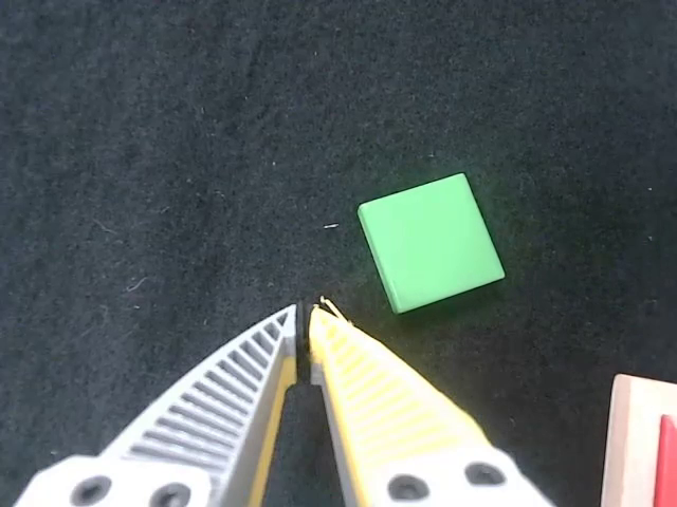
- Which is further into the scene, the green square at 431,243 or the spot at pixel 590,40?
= spot at pixel 590,40
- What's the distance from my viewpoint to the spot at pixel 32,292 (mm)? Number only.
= 145
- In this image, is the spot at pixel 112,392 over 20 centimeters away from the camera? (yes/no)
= no
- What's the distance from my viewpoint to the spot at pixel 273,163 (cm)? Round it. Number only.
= 16
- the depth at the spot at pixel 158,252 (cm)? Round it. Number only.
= 15
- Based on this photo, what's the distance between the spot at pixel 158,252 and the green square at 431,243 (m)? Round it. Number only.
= 0.08
